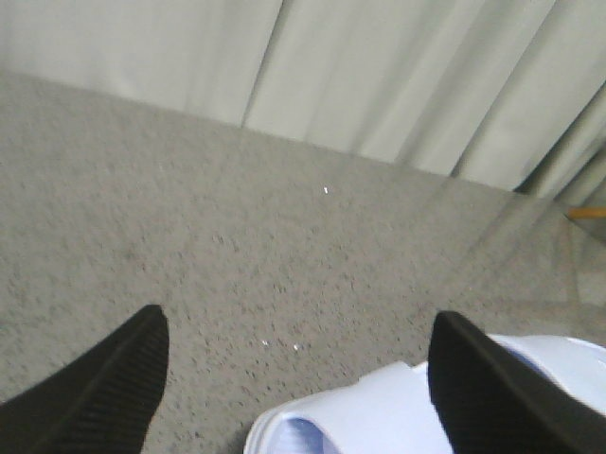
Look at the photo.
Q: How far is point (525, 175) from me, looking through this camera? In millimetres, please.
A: About 887mm.
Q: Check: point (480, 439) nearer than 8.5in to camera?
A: yes
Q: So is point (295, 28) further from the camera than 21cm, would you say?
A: yes
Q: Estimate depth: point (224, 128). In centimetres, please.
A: I'd estimate 54.9cm.
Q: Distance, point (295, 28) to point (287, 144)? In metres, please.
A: Around 0.142m.
